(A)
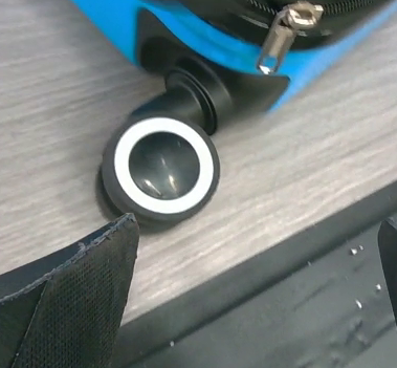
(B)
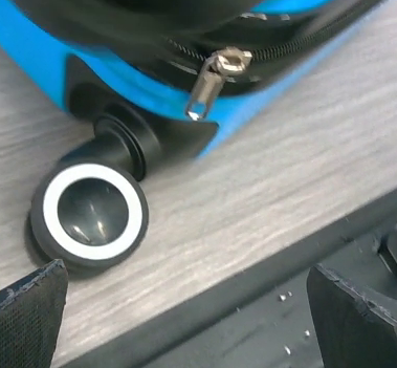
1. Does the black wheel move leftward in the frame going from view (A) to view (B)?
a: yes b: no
a
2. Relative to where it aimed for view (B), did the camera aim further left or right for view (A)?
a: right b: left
b
